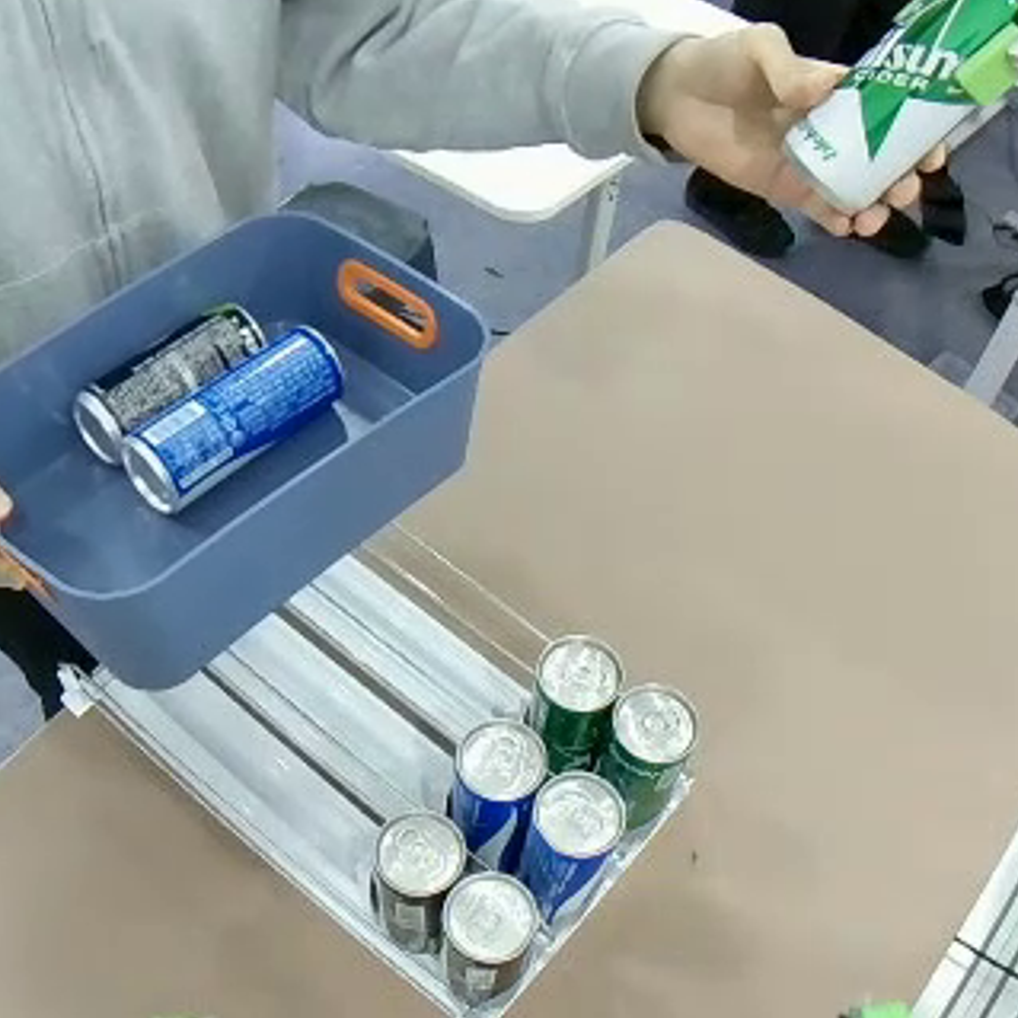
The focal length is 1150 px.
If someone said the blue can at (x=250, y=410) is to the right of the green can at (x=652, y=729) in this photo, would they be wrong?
yes

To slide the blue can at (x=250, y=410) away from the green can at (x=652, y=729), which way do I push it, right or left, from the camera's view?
left

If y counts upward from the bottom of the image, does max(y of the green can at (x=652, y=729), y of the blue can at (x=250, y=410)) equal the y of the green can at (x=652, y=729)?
no

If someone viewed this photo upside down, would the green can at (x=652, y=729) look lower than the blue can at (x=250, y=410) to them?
no

